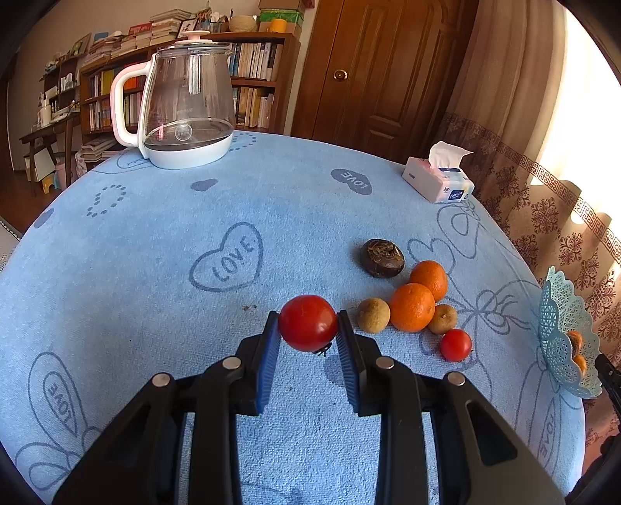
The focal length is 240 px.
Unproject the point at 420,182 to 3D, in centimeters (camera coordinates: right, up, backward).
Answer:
(20.0, 13.1, -37.3)

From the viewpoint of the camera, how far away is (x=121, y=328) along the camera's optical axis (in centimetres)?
12.5

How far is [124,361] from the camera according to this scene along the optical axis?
0.111 m

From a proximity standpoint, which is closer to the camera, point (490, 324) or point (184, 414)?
point (184, 414)

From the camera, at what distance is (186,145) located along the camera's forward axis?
0.873ft

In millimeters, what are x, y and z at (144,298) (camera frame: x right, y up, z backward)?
(-123, -31, -148)

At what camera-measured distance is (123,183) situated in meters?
0.231

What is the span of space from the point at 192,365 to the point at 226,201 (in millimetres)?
178

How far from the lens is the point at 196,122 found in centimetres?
26.5

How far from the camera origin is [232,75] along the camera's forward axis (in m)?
0.906

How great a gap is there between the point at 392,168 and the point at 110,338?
1.611ft

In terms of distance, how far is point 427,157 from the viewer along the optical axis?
3.660 feet

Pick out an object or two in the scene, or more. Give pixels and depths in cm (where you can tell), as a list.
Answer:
- blue tablecloth (194,241): 19.8 cm
- small tomato (455,345): 14.9 cm
- red tomato (307,323): 10.7 cm
- dark passion fruit (382,257): 20.5 cm
- tissue pack (437,179): 34.0 cm
- glass kettle (186,105)

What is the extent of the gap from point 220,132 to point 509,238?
0.933m

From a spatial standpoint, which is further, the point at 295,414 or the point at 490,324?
the point at 490,324

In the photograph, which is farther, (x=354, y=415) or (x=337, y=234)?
(x=337, y=234)

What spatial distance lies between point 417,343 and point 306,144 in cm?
38.6

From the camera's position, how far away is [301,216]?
0.253m
